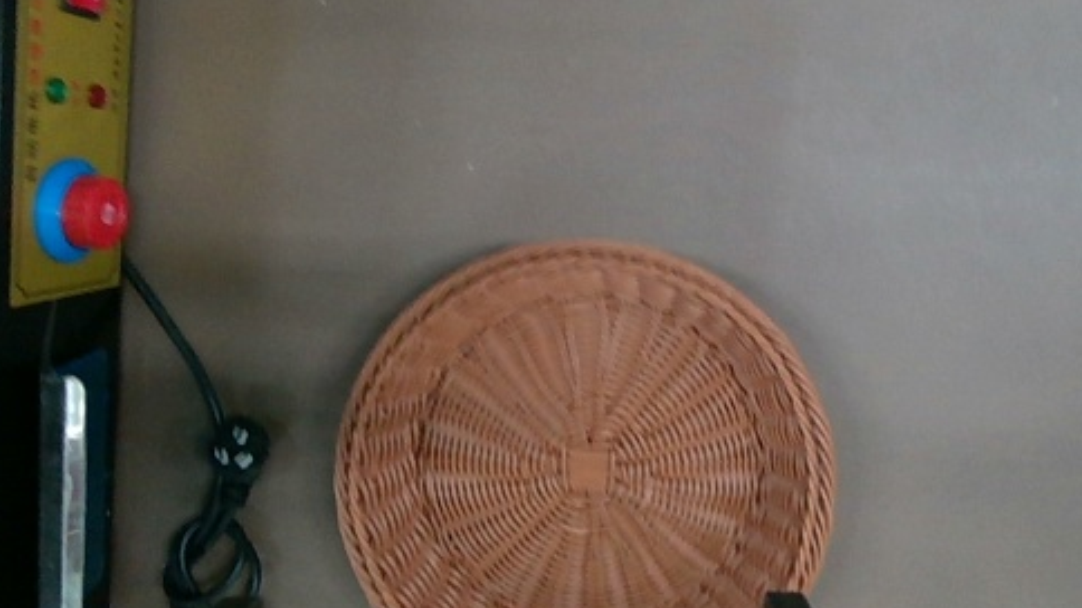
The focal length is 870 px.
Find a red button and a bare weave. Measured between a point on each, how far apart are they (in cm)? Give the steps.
Red button: at (90, 213), depth: about 47.1 cm
Bare weave: at (586, 472), depth: about 55.0 cm
Offset in the image plane: about 31.1 cm
Depth offset = 55.0 - 47.1 = 7.9 cm
Straight-line distance = sqrt(offset in the image plane^2 + depth offset^2) = sqrt(31.1^2 + 7.9^2) = 32.1 cm
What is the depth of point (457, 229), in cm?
55.2
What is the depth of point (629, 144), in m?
0.549
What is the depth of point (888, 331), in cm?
55.9
